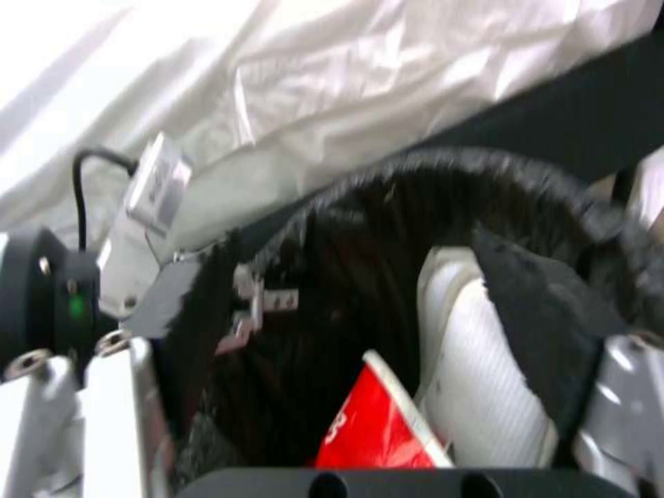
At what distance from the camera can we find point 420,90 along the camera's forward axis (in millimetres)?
349

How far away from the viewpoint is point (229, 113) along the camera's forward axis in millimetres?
320

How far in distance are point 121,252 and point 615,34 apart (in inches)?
20.05

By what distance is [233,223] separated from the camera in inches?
15.01

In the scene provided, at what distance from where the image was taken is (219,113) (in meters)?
0.317

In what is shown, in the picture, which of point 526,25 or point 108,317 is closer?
point 108,317

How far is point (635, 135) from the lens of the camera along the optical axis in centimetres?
46.3

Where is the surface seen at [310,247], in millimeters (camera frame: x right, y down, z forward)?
(-17, 0, 251)

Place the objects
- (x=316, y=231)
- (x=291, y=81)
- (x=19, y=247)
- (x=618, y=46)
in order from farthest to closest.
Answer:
(x=618, y=46) > (x=291, y=81) > (x=316, y=231) > (x=19, y=247)

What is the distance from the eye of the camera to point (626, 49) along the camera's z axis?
15.85 inches

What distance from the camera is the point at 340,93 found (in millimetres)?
331

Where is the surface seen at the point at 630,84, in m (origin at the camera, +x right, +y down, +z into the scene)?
(0.374, -0.156, 0.424)

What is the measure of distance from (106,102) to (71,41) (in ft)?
0.143

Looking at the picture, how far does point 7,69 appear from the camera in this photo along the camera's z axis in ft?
0.924

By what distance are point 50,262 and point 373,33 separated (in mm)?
281

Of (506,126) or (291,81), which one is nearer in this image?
(291,81)

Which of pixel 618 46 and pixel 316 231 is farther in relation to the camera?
pixel 618 46

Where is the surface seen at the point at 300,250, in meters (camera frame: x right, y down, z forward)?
(-0.025, 0.001, 0.250)

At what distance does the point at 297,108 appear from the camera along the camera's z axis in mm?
332

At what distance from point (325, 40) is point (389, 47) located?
0.205 feet

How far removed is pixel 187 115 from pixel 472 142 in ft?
1.032

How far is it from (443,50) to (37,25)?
14.33 inches

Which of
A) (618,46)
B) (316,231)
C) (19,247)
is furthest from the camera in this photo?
(618,46)
